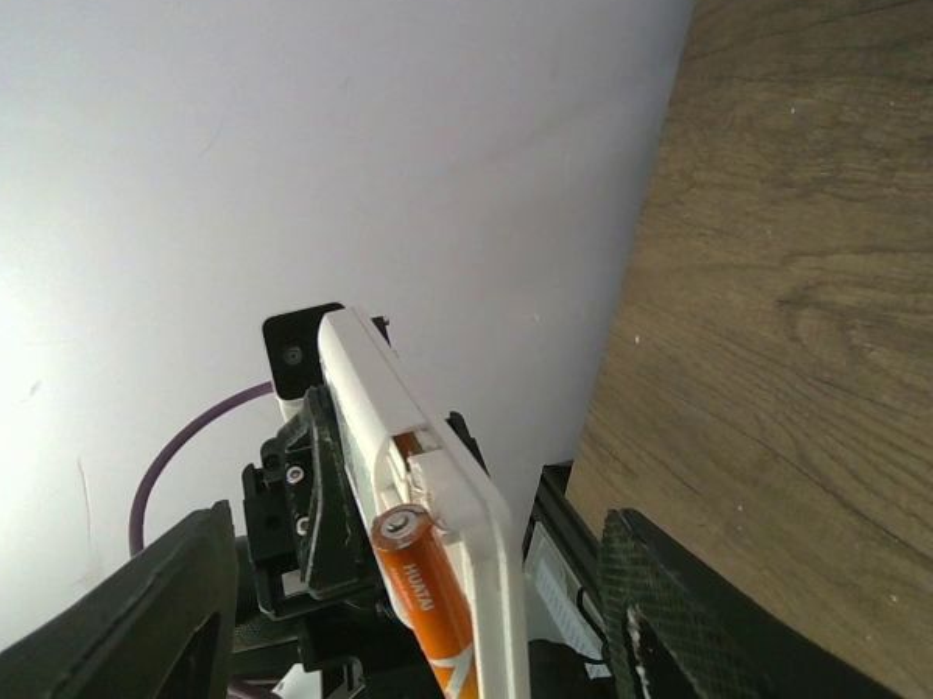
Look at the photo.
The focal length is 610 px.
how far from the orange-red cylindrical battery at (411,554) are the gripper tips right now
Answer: 6 mm, roughly.
